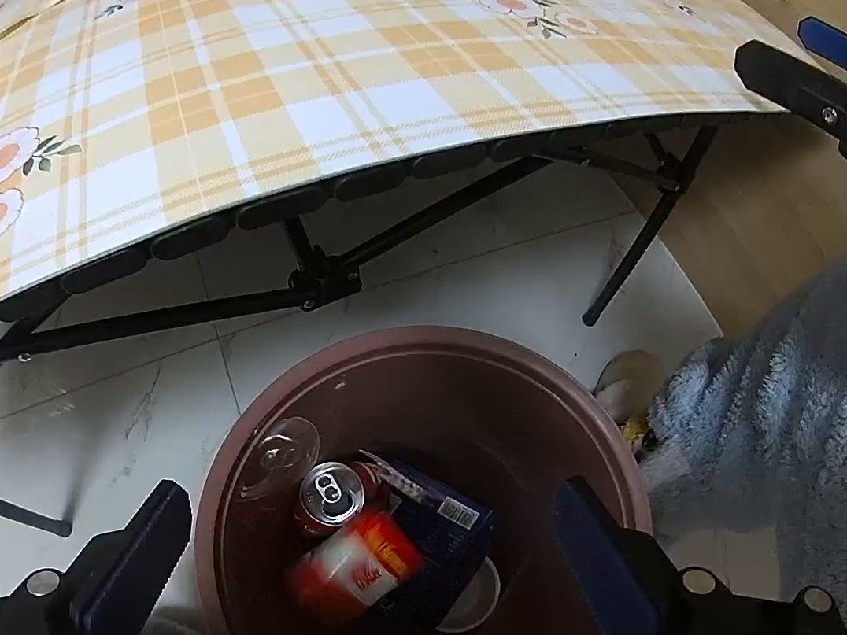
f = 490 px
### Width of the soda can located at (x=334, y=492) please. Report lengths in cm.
~5.0 cm

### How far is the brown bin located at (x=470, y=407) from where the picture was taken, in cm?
~34.7 cm

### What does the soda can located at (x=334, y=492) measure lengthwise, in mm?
~73 mm

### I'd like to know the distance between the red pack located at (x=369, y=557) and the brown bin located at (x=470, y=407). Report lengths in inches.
~5.5 in

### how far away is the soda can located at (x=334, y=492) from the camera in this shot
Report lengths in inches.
~14.6 in

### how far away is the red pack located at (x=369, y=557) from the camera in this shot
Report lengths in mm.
~350 mm

